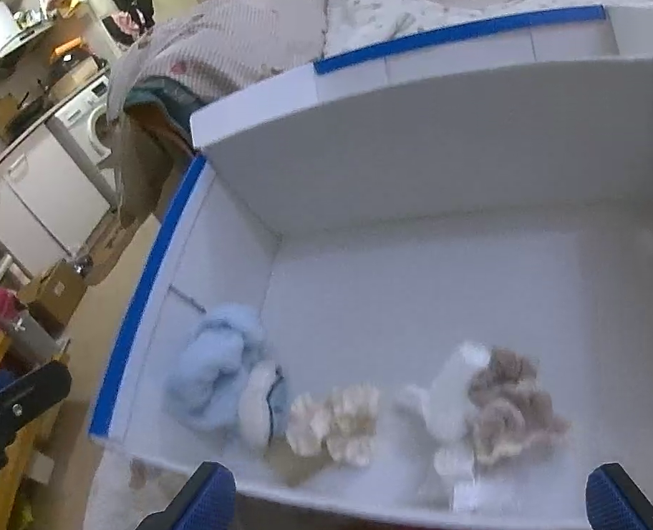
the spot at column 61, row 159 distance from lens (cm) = 239.2
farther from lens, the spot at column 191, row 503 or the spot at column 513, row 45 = spot at column 513, row 45
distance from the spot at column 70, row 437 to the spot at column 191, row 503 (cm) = 163.3
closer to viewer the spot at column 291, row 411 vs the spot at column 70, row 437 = spot at column 291, row 411
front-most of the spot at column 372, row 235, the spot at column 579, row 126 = spot at column 579, row 126
